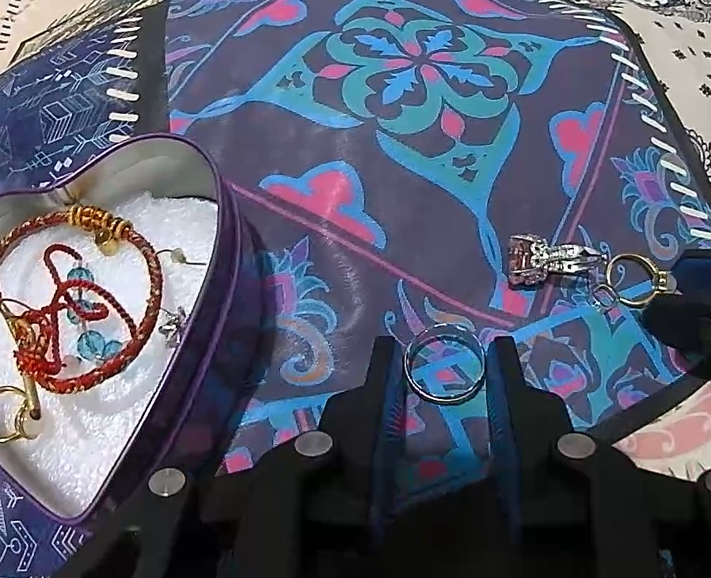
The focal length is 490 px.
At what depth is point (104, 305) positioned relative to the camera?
4.37 inches

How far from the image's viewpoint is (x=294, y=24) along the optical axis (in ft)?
0.544

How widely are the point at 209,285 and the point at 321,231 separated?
0.049 metres

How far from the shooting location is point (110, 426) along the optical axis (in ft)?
0.294

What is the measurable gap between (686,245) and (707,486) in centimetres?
12.3

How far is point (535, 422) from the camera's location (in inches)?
3.35

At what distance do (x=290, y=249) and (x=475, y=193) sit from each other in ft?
0.196

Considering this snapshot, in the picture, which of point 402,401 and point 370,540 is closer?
point 370,540

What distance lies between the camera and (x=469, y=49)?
0.540 feet

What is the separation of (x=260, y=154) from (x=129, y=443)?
0.098 meters

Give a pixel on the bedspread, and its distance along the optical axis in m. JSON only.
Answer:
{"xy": [367, 165], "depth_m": 0.145}

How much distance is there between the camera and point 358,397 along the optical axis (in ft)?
0.325

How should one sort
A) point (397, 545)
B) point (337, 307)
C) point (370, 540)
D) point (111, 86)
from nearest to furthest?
1. point (370, 540)
2. point (397, 545)
3. point (337, 307)
4. point (111, 86)

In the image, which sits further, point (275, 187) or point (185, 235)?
point (275, 187)

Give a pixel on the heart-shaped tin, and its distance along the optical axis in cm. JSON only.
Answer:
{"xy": [225, 228], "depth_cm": 11.0}

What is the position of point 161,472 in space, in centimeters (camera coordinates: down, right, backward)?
(3.2, -3.5, -7.7)

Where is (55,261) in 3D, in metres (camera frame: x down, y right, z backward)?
(-0.005, -0.085, -0.118)

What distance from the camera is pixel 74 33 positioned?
7.10 inches

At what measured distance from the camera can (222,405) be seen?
0.114 m

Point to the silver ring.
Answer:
(446,398)
